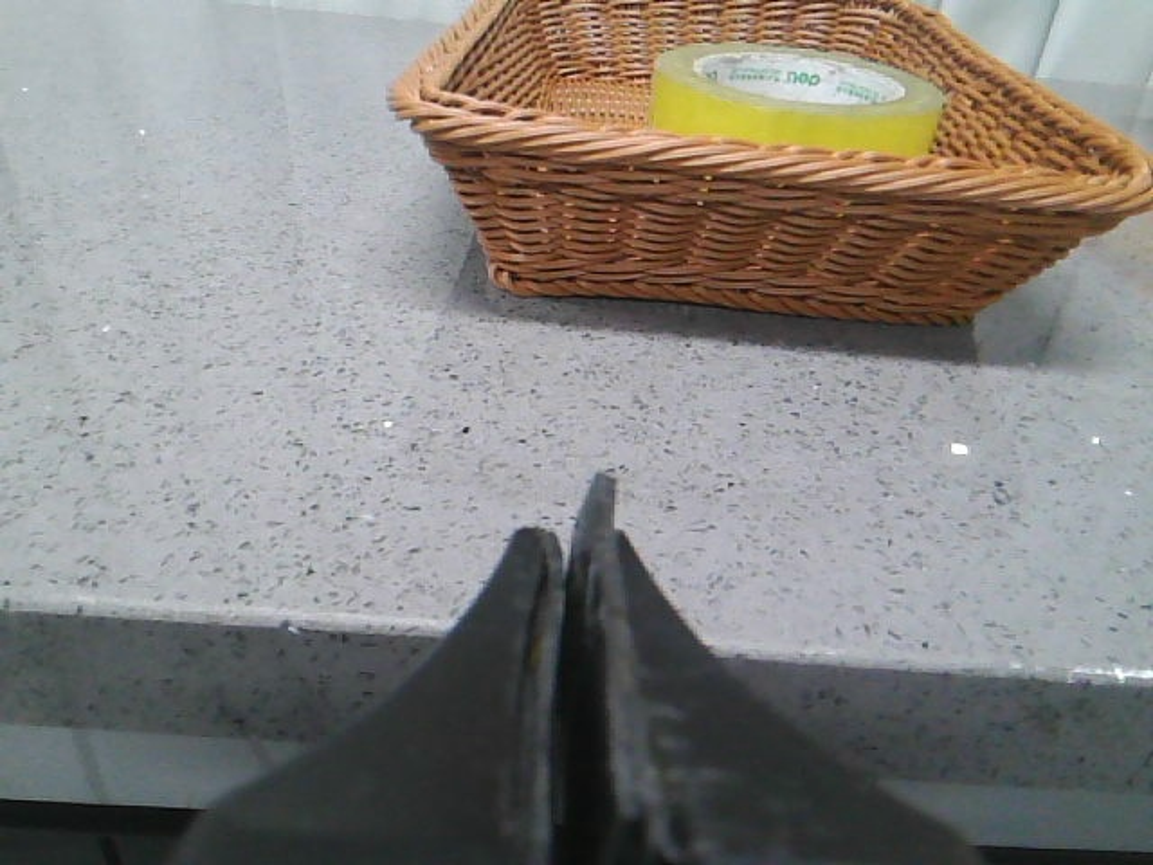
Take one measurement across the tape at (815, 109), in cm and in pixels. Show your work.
True size ≈ 10.6 cm
Edges: (652, 83), (943, 109)
Size in the image = √((943 - 652)² + (109 - 83)²) = 292 px
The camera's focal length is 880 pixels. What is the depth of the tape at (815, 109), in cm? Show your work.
Depth = focal length × true size / size in the image = 880 × 10.6 / 292 = 31.9 cm
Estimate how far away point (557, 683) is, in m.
0.097
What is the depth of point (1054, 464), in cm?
24.8
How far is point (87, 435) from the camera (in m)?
0.225
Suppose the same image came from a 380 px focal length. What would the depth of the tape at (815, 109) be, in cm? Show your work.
Depth = focal length × true size / size in the image = 380 × 10.6 / 292 = 13.8 cm
